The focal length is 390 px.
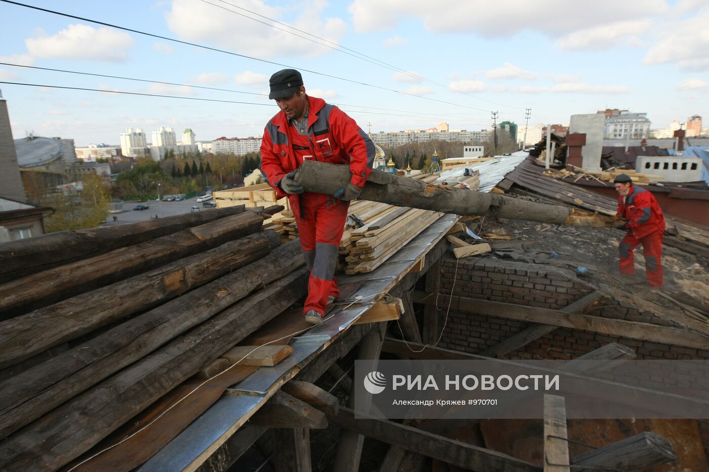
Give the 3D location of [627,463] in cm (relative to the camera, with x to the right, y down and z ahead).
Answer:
(193, 161, 277)

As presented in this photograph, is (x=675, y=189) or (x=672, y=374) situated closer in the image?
(x=672, y=374)

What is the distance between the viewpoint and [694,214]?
10.9 metres

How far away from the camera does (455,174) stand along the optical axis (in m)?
11.7

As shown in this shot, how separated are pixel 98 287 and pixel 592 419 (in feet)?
17.9

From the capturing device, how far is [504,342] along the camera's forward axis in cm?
597

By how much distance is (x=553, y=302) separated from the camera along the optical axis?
559 cm

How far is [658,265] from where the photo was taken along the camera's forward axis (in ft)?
19.6

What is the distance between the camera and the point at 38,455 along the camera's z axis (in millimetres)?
1418

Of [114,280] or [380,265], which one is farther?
[380,265]

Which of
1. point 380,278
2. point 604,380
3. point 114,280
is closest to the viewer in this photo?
point 114,280

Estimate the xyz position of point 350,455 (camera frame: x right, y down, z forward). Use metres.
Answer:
(-0.03, 2.01, 3.58)

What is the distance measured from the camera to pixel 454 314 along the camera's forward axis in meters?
6.41

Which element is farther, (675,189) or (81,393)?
(675,189)

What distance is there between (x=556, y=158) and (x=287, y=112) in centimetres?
1828

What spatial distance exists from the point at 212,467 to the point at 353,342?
5.07 ft

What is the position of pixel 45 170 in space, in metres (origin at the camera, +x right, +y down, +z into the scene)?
(-25.17, -5.32, 31.80)

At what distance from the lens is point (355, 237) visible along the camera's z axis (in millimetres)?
3689

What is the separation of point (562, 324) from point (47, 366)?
560cm

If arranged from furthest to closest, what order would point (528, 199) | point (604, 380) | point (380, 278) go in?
point (528, 199) > point (604, 380) > point (380, 278)

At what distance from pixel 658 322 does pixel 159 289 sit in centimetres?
578

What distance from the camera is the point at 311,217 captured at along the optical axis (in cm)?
299

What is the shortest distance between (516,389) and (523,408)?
55cm
